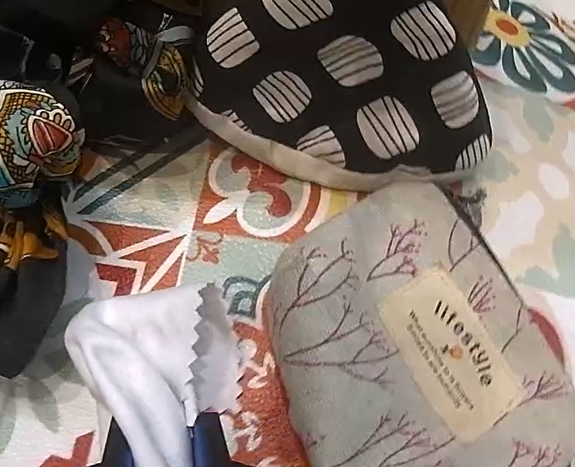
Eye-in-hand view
- hey which is further back, the spot at (490,112) or the spot at (261,99)
- the spot at (490,112)
- is the spot at (520,93) nearer to camera compared to the spot at (208,37)
Write 1 for yes and 0 for no.
- 0
- the depth at the spot at (327,287), in cm? Round it.
- 12 centimetres
